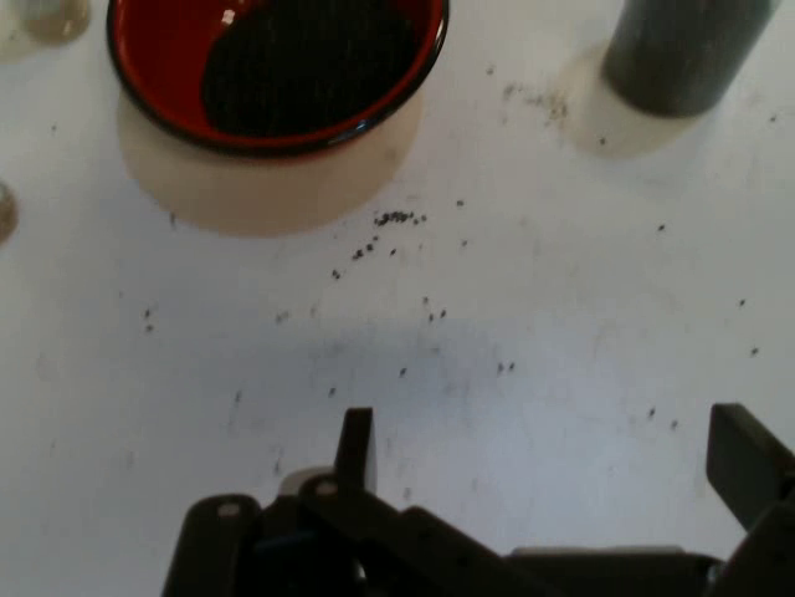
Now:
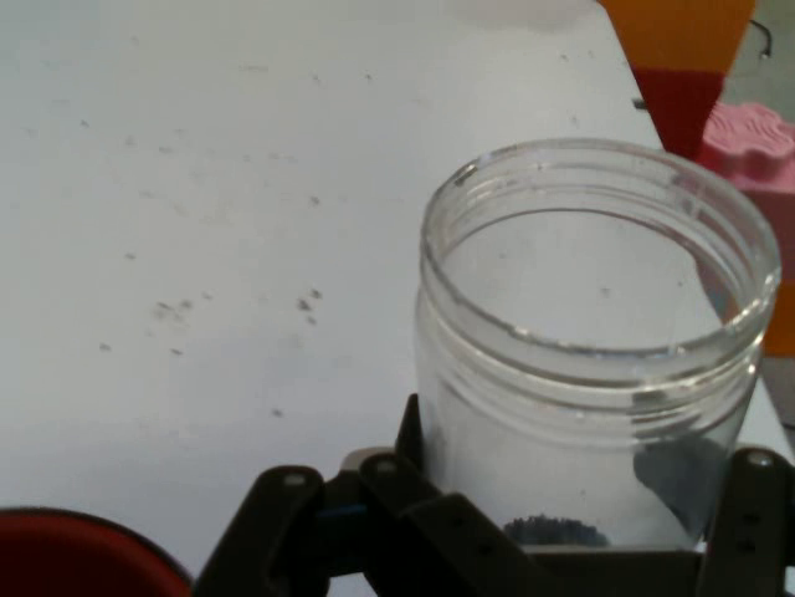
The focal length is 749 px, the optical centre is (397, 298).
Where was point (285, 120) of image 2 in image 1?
out of view
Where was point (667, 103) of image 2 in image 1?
out of view
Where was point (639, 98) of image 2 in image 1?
out of view
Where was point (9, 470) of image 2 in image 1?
out of view
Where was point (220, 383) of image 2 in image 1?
out of view
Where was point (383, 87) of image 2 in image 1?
out of view
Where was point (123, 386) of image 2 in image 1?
out of view
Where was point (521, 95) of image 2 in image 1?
out of view
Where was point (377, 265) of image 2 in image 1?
out of view
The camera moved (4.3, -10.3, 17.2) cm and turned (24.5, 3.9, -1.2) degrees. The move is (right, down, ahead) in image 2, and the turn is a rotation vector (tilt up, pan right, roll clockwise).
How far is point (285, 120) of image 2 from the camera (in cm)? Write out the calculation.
Match in image 1: out of view, so can't triangulate
Depth by eye ~ 54.0 cm
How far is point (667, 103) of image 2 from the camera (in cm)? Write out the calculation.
Match in image 1: out of view, so can't triangulate
Depth by eye ~ 81.7 cm
